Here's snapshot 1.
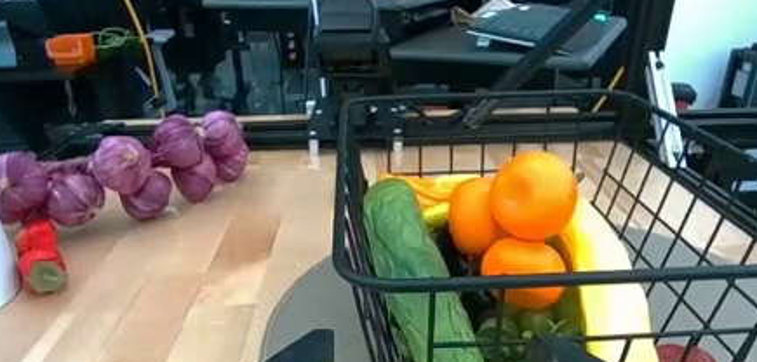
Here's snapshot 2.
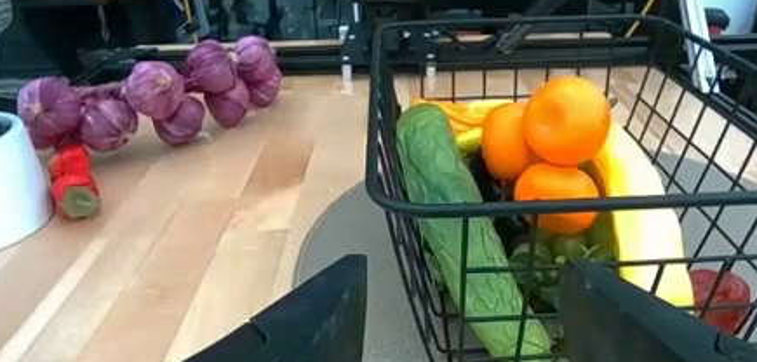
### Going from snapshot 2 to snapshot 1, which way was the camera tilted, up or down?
up

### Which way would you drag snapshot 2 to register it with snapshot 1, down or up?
down

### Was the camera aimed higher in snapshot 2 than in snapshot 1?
no

